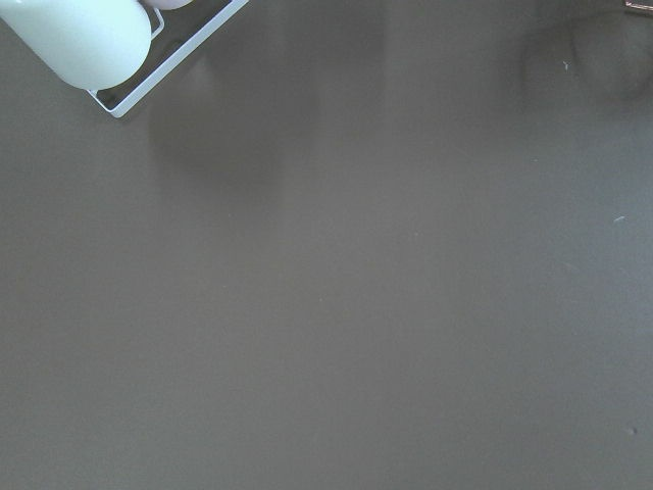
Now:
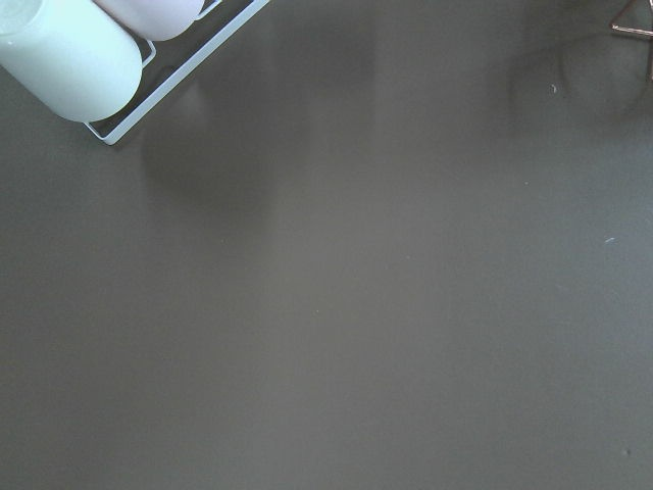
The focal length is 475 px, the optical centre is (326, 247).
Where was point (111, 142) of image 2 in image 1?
[118, 115]
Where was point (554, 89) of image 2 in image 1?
[566, 66]
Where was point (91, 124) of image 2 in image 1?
[98, 94]
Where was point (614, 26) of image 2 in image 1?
[627, 3]
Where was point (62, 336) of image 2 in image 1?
[68, 309]
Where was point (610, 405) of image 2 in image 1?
[617, 384]
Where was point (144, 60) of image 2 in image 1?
[153, 32]
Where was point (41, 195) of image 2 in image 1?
[48, 168]
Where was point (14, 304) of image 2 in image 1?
[21, 277]
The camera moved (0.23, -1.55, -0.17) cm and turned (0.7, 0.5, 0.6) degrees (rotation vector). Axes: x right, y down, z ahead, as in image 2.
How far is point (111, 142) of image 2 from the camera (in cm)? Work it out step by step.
Match in image 1: (118, 115)
Lens distortion: small
Corrected for the turn = (118, 115) rotated by (-0.7, -0.5, -0.6) degrees = (112, 123)
Parallax in y = 123 − 142 = -19 px
Pixels from centre = 123 − 247 = -124 px
Depth = (focal length × move down − pixels from centre × move ahead) / parallax = (475 × (-1.55) − (-124) × (-0.17)) / (-19) = (-736.25 − 21.08) / (-19) = -757.33 / (-19) = 39.9 cm
